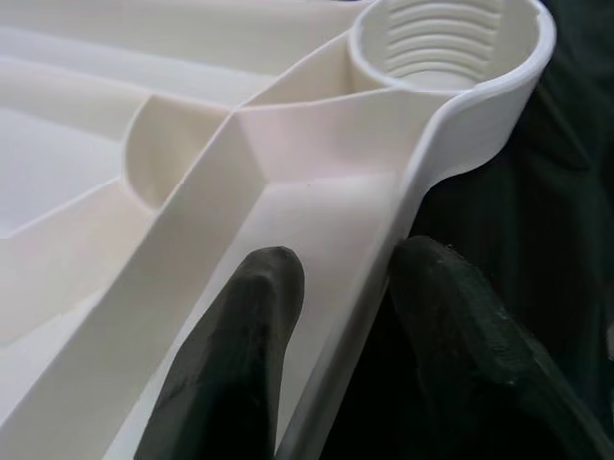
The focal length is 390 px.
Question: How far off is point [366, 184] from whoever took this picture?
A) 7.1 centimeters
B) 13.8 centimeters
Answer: B

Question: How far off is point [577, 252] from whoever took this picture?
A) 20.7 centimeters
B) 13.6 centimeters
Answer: B

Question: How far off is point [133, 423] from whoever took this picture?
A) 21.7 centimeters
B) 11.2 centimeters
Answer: B

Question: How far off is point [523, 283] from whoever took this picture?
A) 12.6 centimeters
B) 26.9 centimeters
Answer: A

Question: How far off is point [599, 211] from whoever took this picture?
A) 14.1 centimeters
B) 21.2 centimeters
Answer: A

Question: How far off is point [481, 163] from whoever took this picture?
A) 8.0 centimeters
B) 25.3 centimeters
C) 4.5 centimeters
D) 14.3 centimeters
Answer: D

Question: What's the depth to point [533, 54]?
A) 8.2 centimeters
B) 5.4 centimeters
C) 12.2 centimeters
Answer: C

